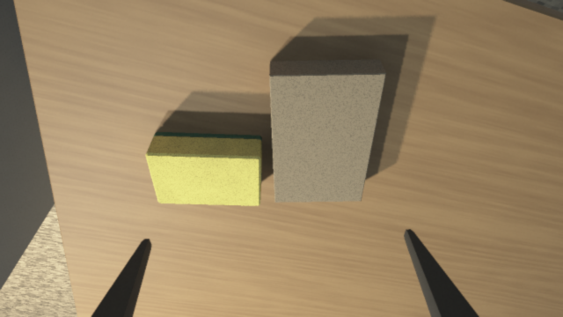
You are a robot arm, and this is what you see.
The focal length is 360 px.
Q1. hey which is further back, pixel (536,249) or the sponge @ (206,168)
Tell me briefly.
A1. Of pixel (536,249) and the sponge @ (206,168), the one farther from the camera is pixel (536,249).

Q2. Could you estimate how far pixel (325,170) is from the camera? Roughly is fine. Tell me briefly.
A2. The distance between the lens and pixel (325,170) is 37cm.

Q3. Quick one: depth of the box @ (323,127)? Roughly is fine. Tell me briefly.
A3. The distance between the lens and the box @ (323,127) is 33cm.

